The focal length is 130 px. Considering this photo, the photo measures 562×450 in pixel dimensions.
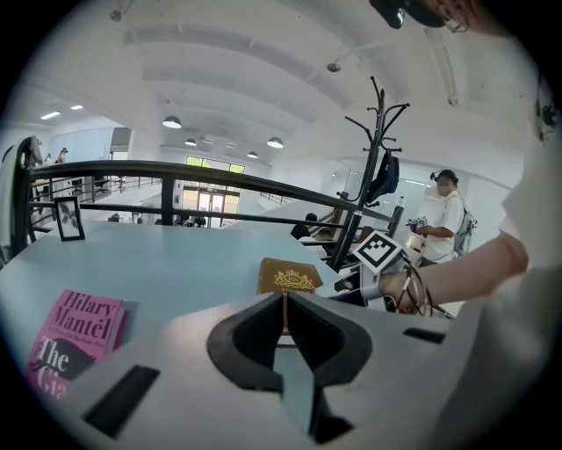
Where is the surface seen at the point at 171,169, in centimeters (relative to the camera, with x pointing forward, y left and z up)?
(47.1, 50.6, 25.7)

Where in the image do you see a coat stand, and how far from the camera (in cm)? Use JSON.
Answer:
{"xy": [372, 167], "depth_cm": 57.7}

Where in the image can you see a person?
(447,220)

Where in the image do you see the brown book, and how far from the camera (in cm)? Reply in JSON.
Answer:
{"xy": [288, 280], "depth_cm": 30.0}

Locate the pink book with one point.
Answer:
(75, 333)

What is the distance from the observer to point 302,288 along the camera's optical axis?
284 millimetres

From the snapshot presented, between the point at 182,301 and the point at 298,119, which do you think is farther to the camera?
the point at 298,119

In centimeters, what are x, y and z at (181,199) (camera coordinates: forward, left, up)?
(556.0, 502.7, 130.9)

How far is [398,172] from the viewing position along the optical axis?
0.524 meters

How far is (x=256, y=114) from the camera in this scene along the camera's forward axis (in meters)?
3.721

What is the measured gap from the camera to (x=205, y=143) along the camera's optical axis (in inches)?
194.90

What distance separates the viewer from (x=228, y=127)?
448.4cm

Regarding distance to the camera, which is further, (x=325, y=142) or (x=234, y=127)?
(x=234, y=127)

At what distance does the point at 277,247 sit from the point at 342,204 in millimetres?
755

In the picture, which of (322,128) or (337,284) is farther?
(322,128)

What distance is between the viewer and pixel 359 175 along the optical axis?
417.1cm

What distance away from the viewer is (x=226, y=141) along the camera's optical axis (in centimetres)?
514.6

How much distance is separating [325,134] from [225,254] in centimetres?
446.2

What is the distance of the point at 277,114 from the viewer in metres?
3.641

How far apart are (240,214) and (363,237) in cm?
108.8

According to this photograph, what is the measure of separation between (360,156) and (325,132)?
1558mm
